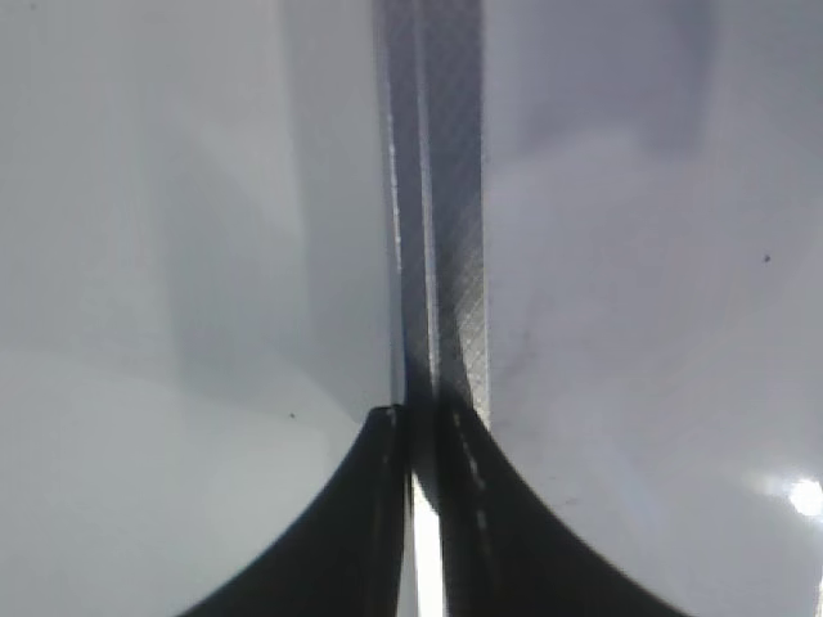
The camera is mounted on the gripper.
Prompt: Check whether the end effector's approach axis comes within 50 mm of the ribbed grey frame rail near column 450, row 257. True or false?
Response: true

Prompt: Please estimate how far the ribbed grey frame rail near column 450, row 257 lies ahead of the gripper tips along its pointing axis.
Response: 1.3 cm

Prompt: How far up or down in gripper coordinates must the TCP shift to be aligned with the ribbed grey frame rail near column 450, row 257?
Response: up by 3.5 cm

